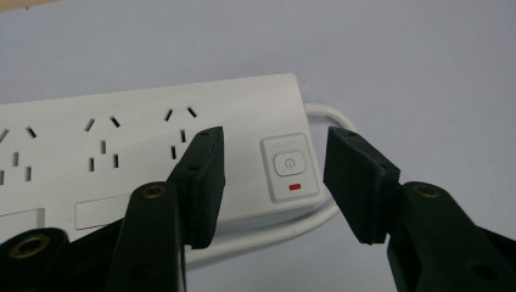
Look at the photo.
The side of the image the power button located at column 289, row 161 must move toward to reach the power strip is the left.
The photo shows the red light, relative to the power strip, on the right.
